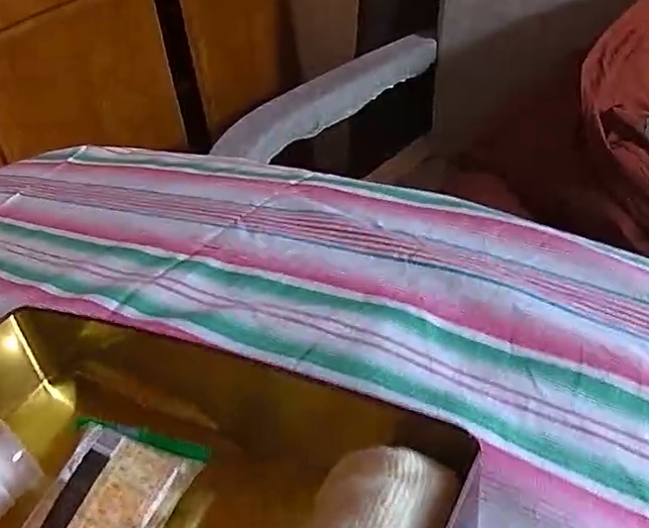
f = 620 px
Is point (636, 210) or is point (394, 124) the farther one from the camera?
Point (394, 124)
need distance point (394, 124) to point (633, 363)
0.862m
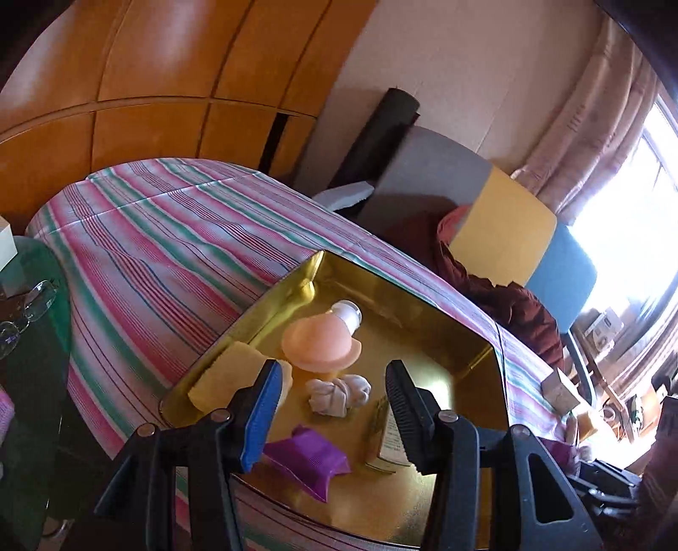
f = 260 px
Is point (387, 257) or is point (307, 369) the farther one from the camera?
Point (387, 257)
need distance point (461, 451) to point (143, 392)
0.220m
